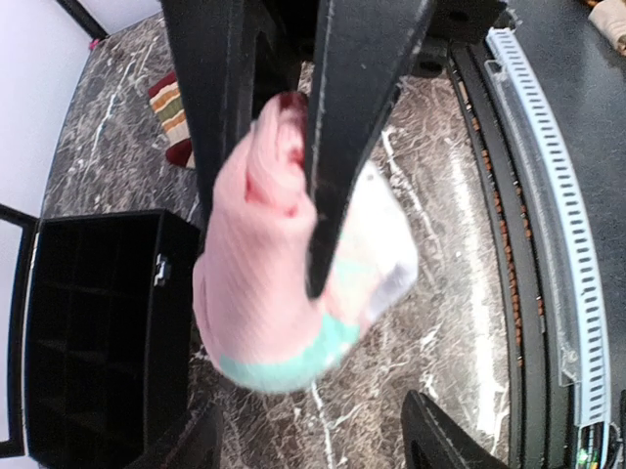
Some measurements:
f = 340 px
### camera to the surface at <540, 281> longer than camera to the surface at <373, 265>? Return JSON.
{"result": true}

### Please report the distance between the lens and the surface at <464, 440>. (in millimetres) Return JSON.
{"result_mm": 61}

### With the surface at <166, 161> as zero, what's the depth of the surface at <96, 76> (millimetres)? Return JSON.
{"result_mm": 133}

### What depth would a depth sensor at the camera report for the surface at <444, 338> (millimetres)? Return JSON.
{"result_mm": 301}

